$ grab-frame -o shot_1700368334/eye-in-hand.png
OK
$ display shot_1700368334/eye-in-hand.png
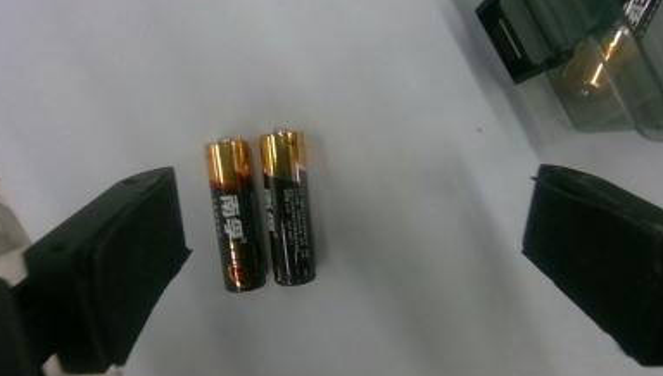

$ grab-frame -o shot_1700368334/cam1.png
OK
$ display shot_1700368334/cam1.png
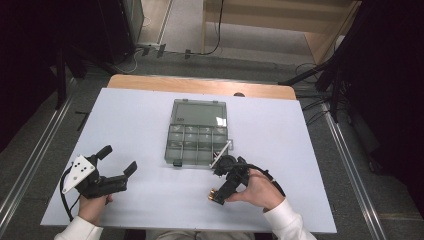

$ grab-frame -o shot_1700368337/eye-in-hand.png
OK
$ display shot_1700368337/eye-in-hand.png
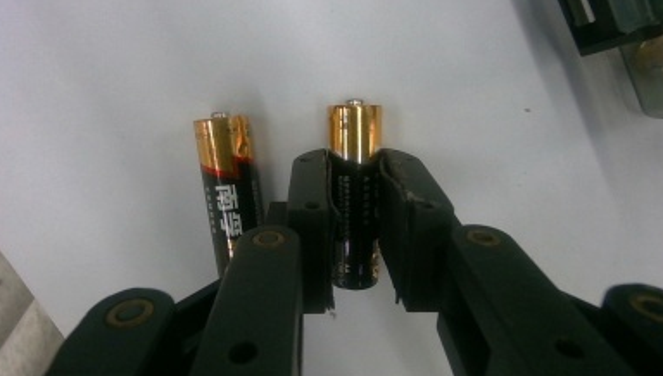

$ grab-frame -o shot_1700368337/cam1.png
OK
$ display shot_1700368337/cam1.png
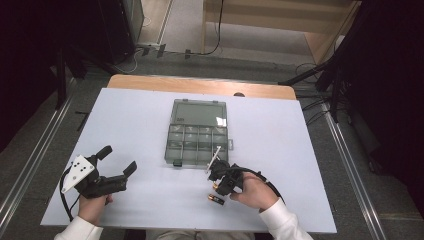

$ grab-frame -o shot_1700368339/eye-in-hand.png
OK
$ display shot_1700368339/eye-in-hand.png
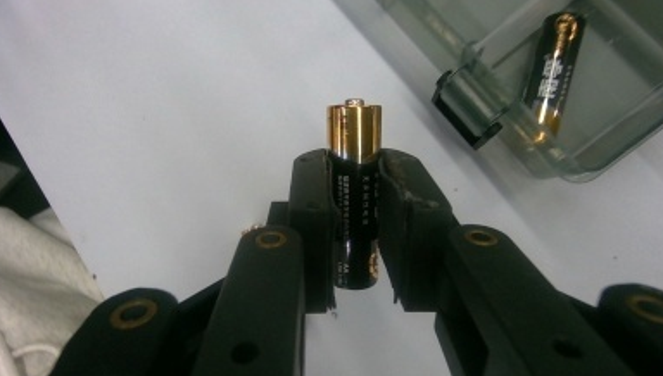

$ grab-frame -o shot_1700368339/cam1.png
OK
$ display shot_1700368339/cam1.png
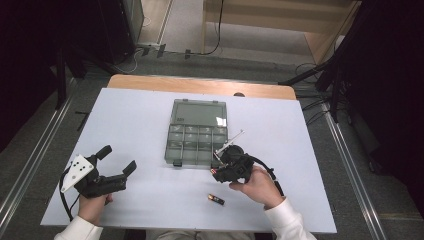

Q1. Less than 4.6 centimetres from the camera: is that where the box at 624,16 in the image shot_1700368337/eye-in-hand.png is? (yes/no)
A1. no

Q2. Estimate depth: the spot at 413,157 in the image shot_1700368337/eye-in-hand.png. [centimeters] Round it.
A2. 10

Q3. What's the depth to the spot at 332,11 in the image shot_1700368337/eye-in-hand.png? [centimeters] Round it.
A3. 10

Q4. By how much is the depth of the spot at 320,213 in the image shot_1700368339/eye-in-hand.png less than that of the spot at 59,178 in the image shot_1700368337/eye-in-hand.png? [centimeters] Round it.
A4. 4

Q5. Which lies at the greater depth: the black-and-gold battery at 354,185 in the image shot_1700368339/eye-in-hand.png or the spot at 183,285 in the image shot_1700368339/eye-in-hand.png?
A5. spot at 183,285 in the image shot_1700368339/eye-in-hand.png

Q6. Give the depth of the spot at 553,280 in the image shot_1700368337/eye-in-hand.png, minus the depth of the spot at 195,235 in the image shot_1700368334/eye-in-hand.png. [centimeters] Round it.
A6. -2

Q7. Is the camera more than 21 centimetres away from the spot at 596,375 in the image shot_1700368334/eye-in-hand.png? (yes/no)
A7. no

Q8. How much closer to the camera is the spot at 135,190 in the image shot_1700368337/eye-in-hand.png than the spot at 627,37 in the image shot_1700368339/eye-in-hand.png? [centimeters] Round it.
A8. 3

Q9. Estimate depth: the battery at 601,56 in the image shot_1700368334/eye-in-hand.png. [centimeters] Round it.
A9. 9

